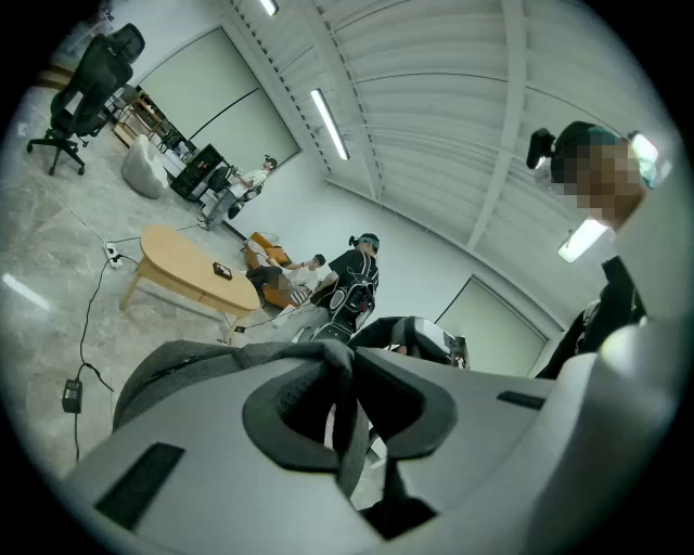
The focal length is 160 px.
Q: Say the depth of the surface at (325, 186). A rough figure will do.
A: 149 inches
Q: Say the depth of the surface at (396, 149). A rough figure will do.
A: 71 inches
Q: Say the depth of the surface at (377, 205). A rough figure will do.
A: 117 inches
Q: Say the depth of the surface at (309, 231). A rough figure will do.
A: 130 inches
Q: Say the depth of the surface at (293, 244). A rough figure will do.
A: 130 inches
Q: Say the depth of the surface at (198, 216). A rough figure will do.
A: 85 inches
